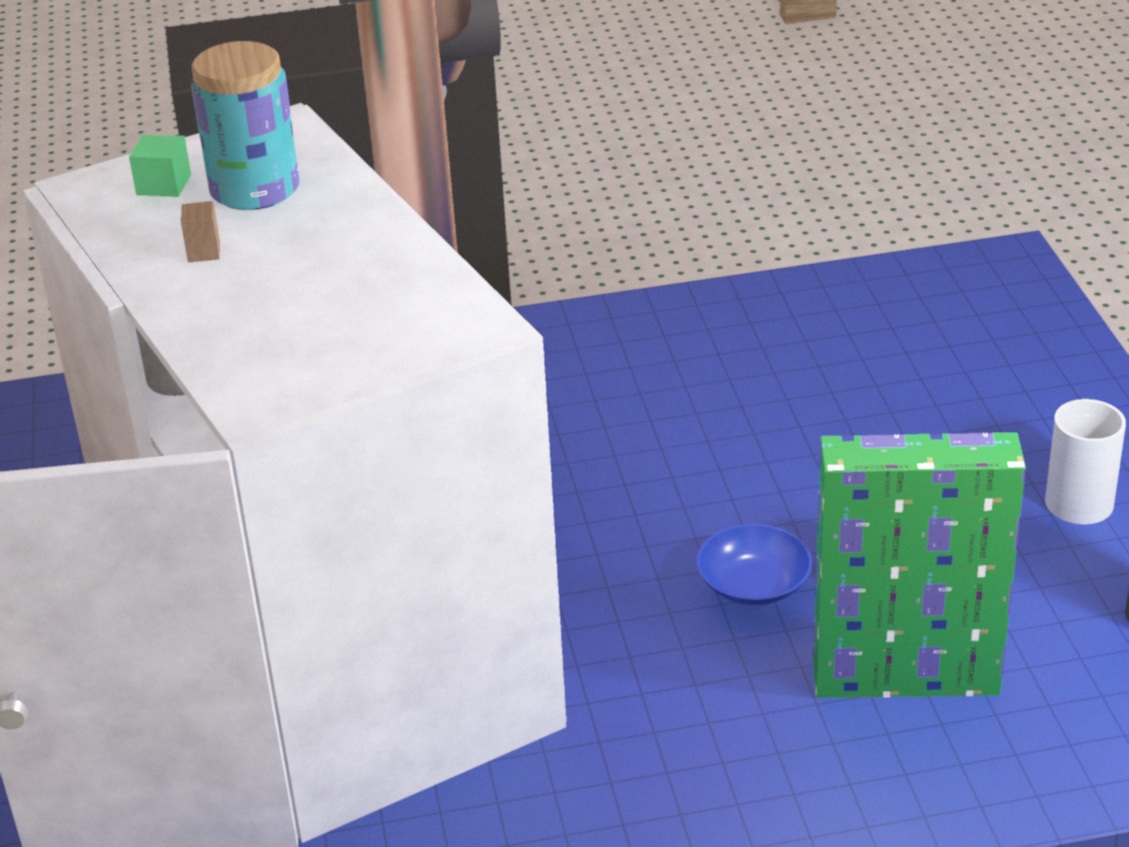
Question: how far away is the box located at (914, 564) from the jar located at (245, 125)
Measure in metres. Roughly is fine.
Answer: Roughly 0.7 meters.

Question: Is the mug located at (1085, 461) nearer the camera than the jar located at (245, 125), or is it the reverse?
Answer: The jar.

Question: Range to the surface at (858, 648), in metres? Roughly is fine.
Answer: Roughly 2.0 meters.

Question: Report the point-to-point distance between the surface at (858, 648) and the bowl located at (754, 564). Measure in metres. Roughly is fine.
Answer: Roughly 0.2 meters.

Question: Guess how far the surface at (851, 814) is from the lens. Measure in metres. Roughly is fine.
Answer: Roughly 2.0 meters.

